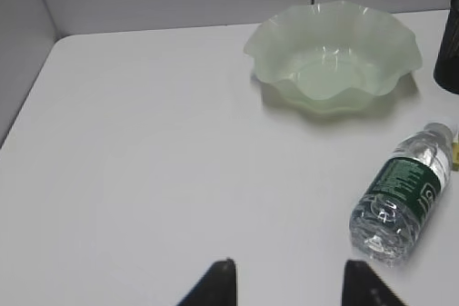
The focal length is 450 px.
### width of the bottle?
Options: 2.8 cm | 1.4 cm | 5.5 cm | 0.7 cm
5.5 cm

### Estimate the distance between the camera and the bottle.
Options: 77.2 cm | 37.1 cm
37.1 cm

